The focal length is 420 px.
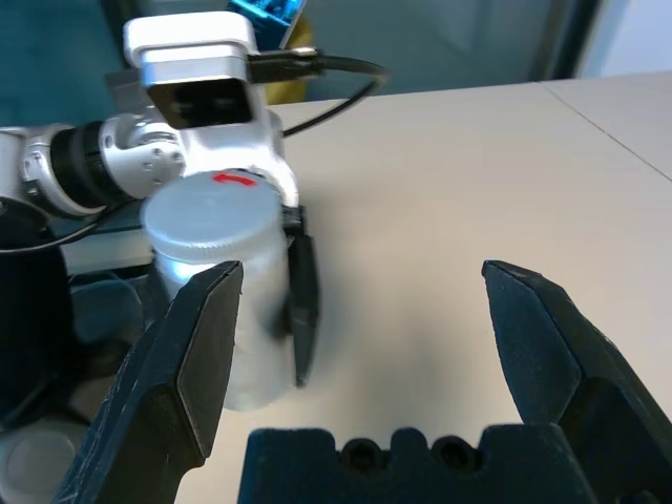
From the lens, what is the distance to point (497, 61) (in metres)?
1.360

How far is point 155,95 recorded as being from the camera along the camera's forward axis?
17.9 cm

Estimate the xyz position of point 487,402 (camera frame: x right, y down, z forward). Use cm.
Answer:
(11.6, 10.9, 30.0)

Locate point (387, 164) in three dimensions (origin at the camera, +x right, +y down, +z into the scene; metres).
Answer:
(0.081, -0.121, 0.562)

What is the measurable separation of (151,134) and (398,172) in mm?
352

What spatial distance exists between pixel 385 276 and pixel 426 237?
0.245 ft

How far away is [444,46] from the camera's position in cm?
129.1

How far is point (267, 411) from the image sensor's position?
0.990 ft

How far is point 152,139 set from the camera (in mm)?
258

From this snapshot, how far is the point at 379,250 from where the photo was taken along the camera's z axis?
16.86 inches

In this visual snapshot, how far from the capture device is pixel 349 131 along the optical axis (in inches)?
25.38

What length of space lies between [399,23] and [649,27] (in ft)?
2.714

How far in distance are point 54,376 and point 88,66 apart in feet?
2.873

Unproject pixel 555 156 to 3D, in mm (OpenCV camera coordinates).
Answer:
(311, -131, 558)

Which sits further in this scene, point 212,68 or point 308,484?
point 212,68

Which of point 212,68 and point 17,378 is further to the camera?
point 17,378

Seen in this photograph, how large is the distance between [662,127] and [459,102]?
0.301 metres

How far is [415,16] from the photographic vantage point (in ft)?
3.993

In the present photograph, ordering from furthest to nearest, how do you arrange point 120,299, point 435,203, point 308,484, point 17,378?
point 120,299, point 17,378, point 435,203, point 308,484

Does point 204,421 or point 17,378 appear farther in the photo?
point 17,378

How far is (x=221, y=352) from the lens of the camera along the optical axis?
0.339 ft

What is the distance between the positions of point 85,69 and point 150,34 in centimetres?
130.2

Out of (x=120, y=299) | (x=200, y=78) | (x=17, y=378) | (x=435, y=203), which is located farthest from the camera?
(x=120, y=299)
